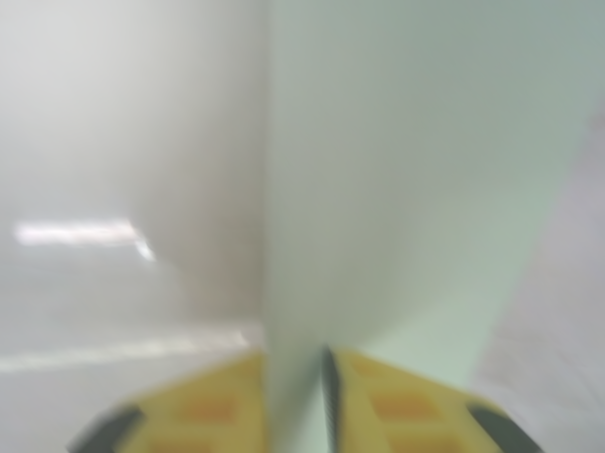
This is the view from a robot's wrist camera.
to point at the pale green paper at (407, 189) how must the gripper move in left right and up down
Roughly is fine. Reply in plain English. Depth aside, aligning with the pale green paper at (407, 189) needs a move of 0.03 m to the right and 0.04 m up.
